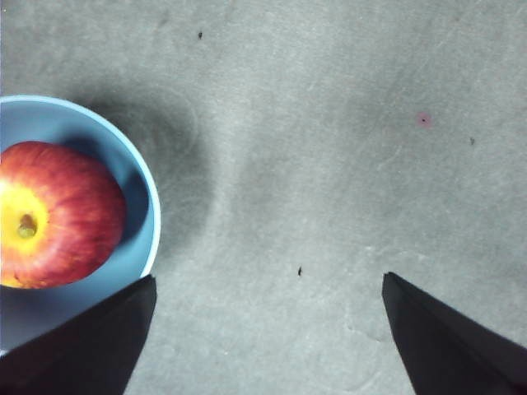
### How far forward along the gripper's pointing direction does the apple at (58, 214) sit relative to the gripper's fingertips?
Around 4.8 cm.

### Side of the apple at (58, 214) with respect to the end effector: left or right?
Left.

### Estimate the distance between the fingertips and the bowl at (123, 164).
Around 14.3 cm.

